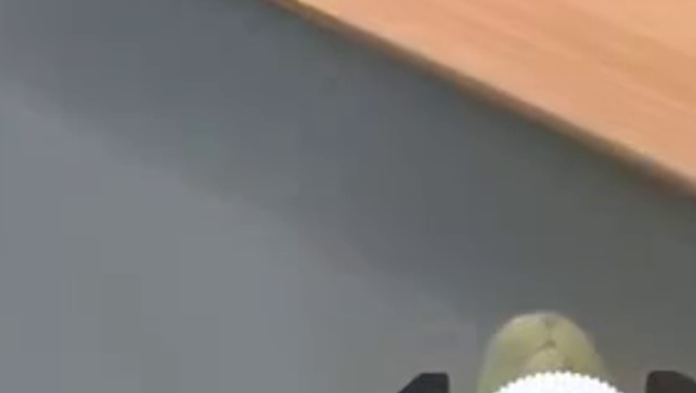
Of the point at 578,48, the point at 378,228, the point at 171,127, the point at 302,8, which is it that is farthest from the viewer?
the point at 171,127

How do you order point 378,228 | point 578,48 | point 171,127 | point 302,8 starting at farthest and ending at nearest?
point 171,127, point 378,228, point 302,8, point 578,48

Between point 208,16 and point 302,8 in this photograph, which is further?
point 208,16

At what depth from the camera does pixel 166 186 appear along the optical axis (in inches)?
10.93

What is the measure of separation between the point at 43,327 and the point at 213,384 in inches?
2.46

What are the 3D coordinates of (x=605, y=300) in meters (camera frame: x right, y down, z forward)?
(0.077, 0.030, 0.230)

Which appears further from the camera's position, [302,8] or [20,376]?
[20,376]

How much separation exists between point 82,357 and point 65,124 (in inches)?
3.04

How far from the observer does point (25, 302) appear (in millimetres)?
287

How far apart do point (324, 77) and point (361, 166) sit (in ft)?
0.102

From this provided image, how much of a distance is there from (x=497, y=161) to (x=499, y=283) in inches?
1.46

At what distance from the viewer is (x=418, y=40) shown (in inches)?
8.40

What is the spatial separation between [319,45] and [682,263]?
132 millimetres

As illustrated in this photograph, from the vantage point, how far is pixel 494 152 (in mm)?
246

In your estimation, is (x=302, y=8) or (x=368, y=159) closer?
(x=302, y=8)

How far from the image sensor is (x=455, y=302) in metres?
0.244

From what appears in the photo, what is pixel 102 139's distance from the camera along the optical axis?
0.287m

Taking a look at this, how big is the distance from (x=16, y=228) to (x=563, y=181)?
18.2 centimetres

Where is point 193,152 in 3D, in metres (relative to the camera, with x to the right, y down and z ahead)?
(-0.048, -0.014, 0.276)

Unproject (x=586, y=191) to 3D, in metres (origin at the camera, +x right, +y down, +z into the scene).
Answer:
(0.072, -0.002, 0.236)

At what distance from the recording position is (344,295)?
25.5 cm

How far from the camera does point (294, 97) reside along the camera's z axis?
26.9cm

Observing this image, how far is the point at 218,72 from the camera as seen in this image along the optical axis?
10.93 inches
